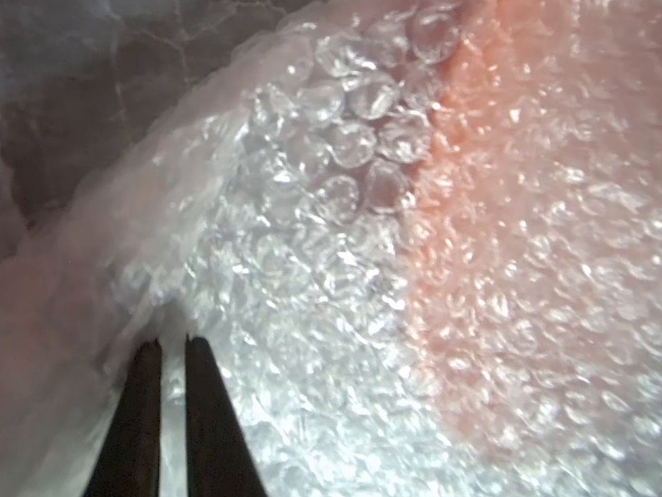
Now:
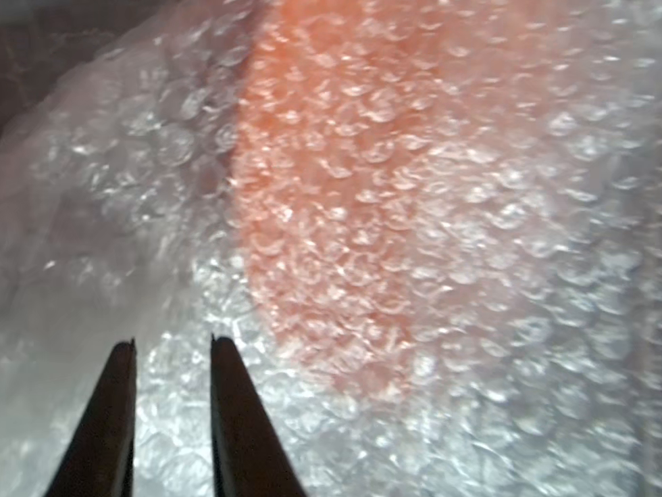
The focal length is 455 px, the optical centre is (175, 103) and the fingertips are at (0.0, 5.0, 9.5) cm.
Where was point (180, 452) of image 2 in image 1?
[314, 492]
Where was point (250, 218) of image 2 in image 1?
[422, 242]
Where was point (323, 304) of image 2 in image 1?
[464, 340]
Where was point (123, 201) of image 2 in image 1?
[289, 199]
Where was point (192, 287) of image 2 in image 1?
[342, 306]
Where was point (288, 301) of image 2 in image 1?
[437, 336]
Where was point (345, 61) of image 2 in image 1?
[541, 78]
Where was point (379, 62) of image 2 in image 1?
[570, 85]
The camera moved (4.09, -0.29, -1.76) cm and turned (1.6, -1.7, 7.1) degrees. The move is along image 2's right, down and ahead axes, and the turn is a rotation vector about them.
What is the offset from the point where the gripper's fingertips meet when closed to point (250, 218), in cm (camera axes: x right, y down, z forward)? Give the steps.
Match in image 1: (422, 242)
Lens distortion: small
Corrected for the turn = (422, 242) rotated by (-1.6, 1.7, -7.1) degrees = (458, 225)
Shift in x = 458 - 250 = 208 px
Pixels from centre = 458 - 175 = 283 px
Depth = (focal length × move right - pixels from centre × move ahead) / shift = (455 × 4.09 - 283 × (-1.76)) / 208 = (1860.95 - (-498.08)) / 208 = 2359.03 / 208 = 11.3 cm
Right of the camera ≈ 1.9 cm
Down from the camera ≈ 2.7 cm
From the fingertips = (right, down, depth) - fingertips = (1.9, 2.7, 11.3) - (0.0, 5.0, 9.5) = (1.9, -2.3, 1.8) cm
Is that point where the fingertips would close? no
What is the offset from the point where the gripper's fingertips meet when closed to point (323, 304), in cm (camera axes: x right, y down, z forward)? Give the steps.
Match in image 1: (464, 340)
Lens distortion: small
Corrected for the turn = (464, 340) rotated by (-1.6, 1.7, -7.1) degrees = (517, 322)
Shift in x = 517 - 323 = 194 px
Pixels from centre = 517 - 175 = 342 px
Depth = (focal length × move right - pixels from centre × move ahead) / shift = (455 × 4.09 - 342 × (-1.76)) / 194 = (1860.95 - (-601.92)) / 194 = 2462.87 / 194 = 12.7 cm
Right of the camera ≈ 4.2 cm
Down from the camera ≈ 5.3 cm
From the fingertips = (right, down, depth) - fingertips = (4.2, 5.3, 12.7) - (0.0, 5.0, 9.5) = (4.2, 0.3, 3.2) cm
Is that point where the fingertips would close? no
